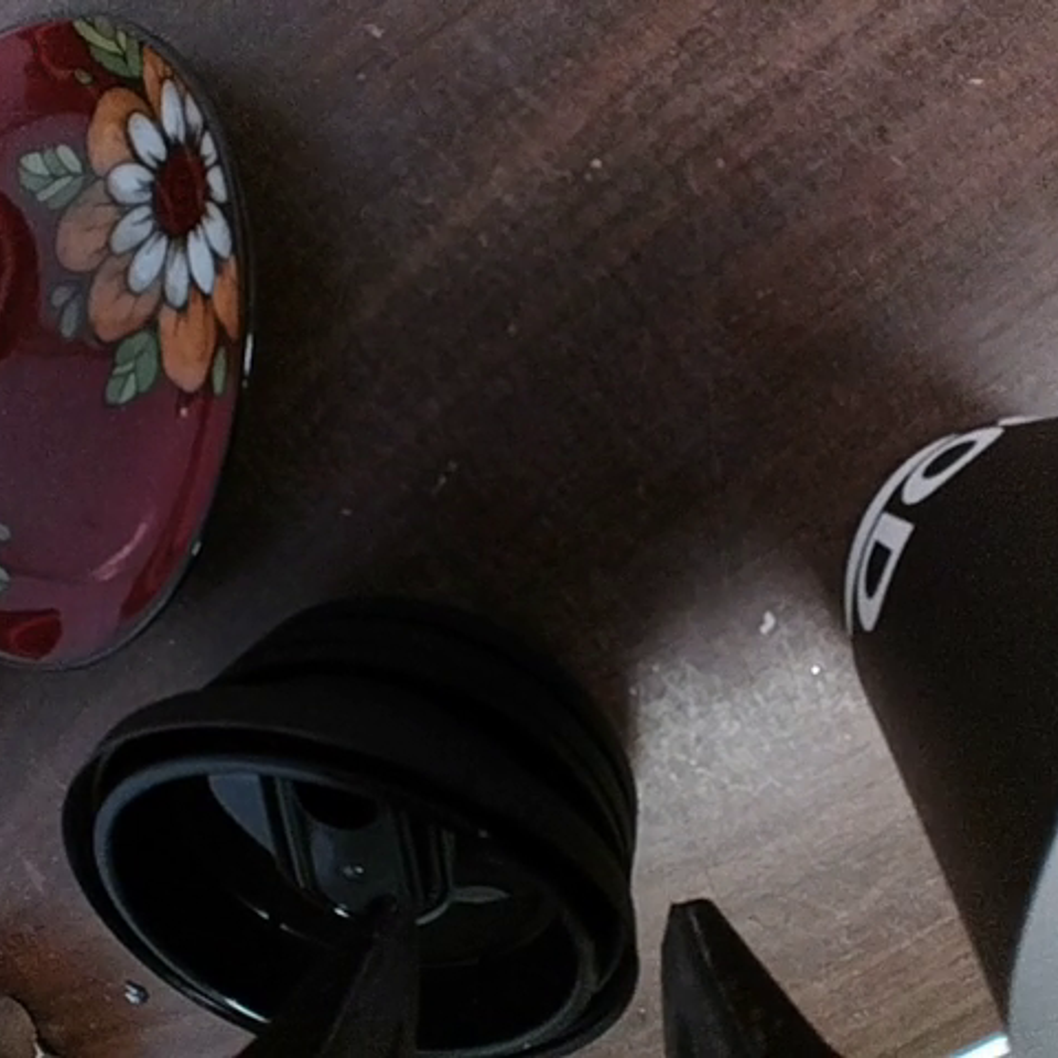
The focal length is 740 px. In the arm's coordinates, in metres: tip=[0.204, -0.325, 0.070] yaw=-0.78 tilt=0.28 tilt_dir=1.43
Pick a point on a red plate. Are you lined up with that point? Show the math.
Red plate: at (45, 320)
Spot straight below the gripper: (590, 745)
Gap right in the picture ~ -0.129 m
Gap up in the picture ~ 0.095 m
Picture right, in the arm's axes = (cos(yaw), sin(yaw)) = (cos(-0.78), sin(-0.78)) = (0.711, -0.703)
Picture up, in the arm's axes = (-sin(yaw), cos(yaw)) = (0.703, 0.711)
Move = gap right * picture right + gap up * picture up = -0.129 * (0.711, -0.703) + 0.095 * (0.703, 0.711) = (-0.025, 0.158) m
Target = tip + move = (0.204, -0.325) + (-0.025, 0.158) = (0.179, -0.167) m
Distance to move = sqrt((-0.025)**2 + 0.158**2) = 0.160 m
Lined up (within 0.02 m)? 0.160 >= 0.02, so no
